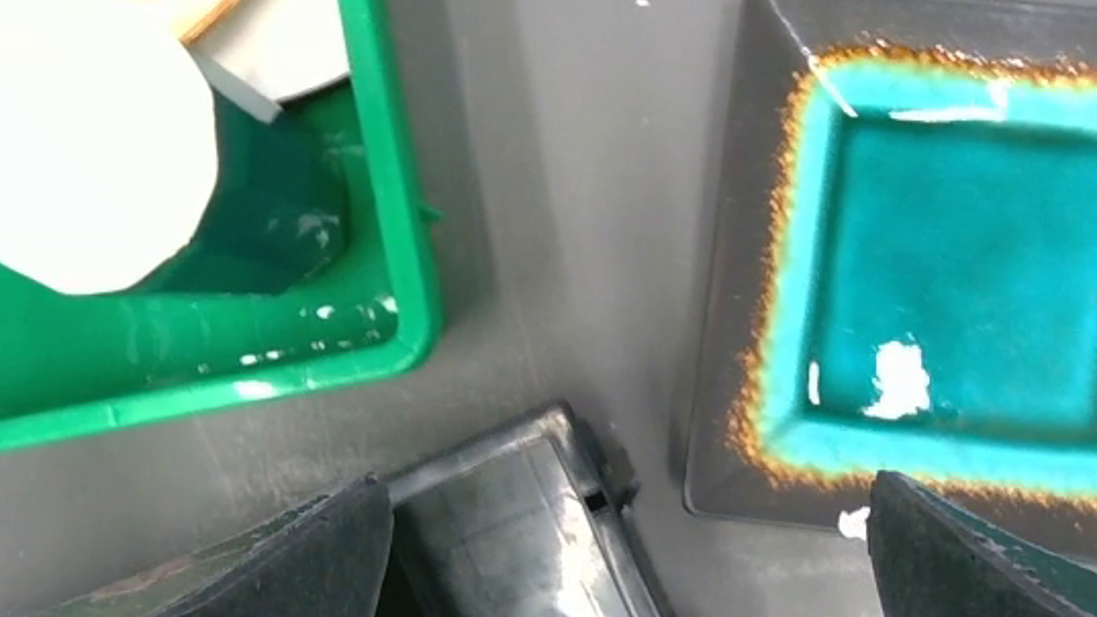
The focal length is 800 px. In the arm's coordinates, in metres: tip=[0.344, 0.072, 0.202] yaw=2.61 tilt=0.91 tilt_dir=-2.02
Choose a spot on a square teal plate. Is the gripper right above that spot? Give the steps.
Square teal plate: at (999, 225)
Spot straight below the gripper: (677, 442)
Error right in the image ≈ 0.127 m
Error up in the image ≈ 0.088 m
Image right, in the arm's axes = (cos(yaw), sin(yaw)) = (cos(2.61), sin(2.61)) = (-0.862, 0.507)
Image up, in the arm's axes = (-sin(yaw), cos(yaw)) = (-0.507, -0.862)
Move = error right × image right + error up × image up = 0.127 × (-0.862, 0.507) + 0.088 × (-0.507, -0.862) = (-0.154, -0.011) m
Goal = tip + move = (0.344, 0.072) + (-0.154, -0.011) = (0.190, 0.061) m
Length of the move = √((-0.154)² + (-0.011)²) = 0.154 m
Lined up (within 0.02 m)? 0.154 ≥ 0.02, so no
